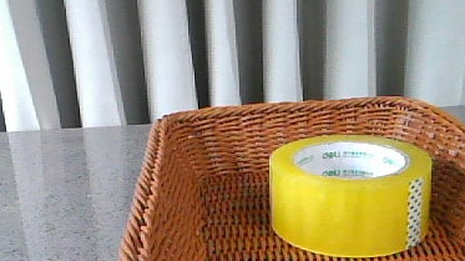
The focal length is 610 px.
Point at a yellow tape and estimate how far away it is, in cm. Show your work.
Location: (350, 194)
Endpoints: (271, 196), (429, 196)
Size in pixels = 429 - 271 = 158 px
Real size ~ 10.5 cm
Distance = focal length * real size / size in pixels = 610 * 10.5 / 158 = 40.5 cm
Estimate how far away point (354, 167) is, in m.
0.47
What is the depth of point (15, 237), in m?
0.47
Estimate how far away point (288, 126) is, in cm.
55.8
